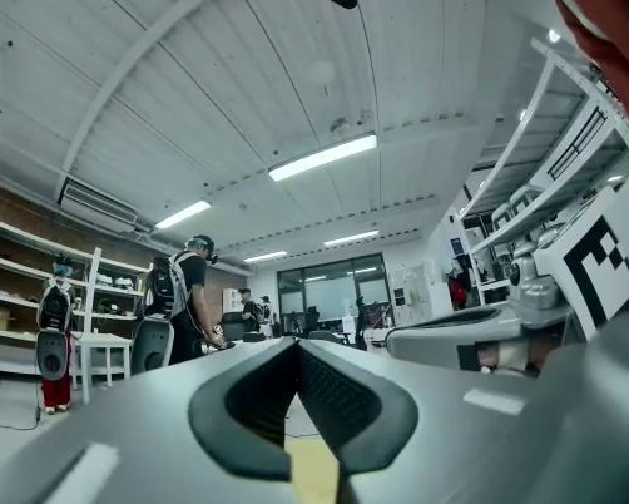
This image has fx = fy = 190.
**Question:** Any idea how far pixel (196, 129) is from pixel (251, 202)? I need it in meters. Number only.
**Answer:** 1.5

**Question:** Any idea how far pixel (259, 119) is from pixel (338, 248)? I need it in meters. Number only.
**Answer:** 4.0

**Question:** Any idea how far pixel (407, 317) is from pixel (196, 172)? I need it in meters. Number only.
**Answer:** 5.2

**Question:** Given pixel (259, 119) and pixel (406, 183), return the one closer to the camera.
**Answer:** pixel (259, 119)

**Question:** Tell me the distance from the viewpoint to pixel (407, 317). I need it in meters. Number only.
**Answer:** 4.4

**Question:** What's the distance to pixel (251, 202) from the camera position? I need it in meters. Number only.
**Answer:** 2.9

